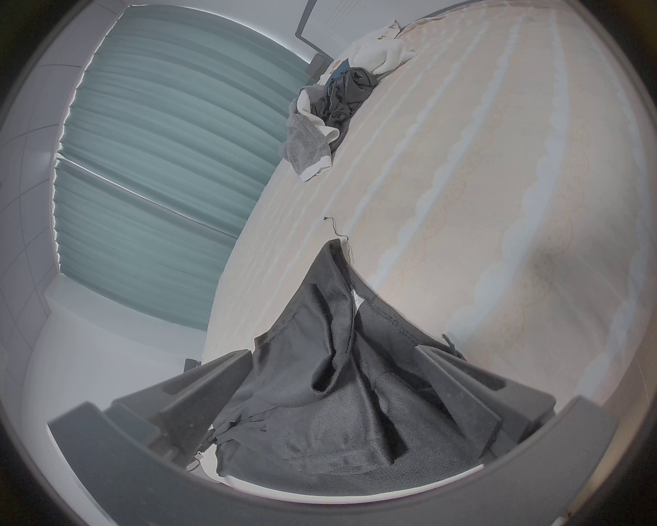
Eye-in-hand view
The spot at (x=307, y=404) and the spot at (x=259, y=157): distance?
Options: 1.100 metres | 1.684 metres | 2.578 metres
1.684 metres
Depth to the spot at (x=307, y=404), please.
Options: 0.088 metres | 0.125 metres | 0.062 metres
0.125 metres
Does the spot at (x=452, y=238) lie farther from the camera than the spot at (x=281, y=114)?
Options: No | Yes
No
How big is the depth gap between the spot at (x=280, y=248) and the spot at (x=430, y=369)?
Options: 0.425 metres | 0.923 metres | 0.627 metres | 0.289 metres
0.289 metres
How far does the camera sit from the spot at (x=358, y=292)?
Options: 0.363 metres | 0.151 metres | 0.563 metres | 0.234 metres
0.151 metres
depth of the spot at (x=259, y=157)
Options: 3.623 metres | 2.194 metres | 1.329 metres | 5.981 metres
1.329 metres
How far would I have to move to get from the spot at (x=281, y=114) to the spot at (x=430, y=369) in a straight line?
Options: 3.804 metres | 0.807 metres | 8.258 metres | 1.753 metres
1.753 metres
